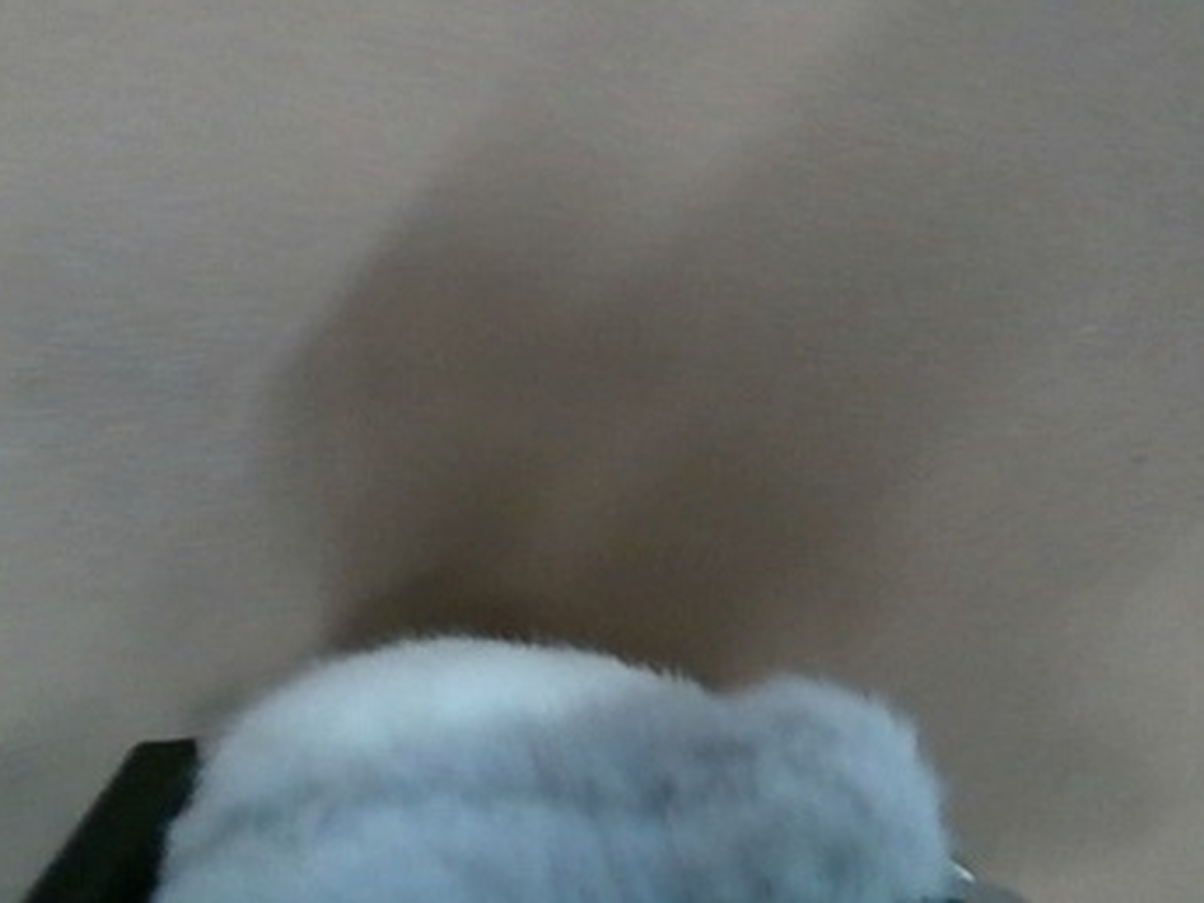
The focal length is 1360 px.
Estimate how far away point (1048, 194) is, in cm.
15.6
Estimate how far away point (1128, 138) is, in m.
0.154
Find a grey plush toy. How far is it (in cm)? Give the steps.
Location: (488, 883)
Endpoints: (159, 885), (943, 885)
Size in pixels = 943 - 159 = 784 px
Actual size ≈ 7.1 cm
Distance = focal length * actual size / size in pixels = 1360 * 7.1 / 784 = 12.3 cm
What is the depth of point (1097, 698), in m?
0.171
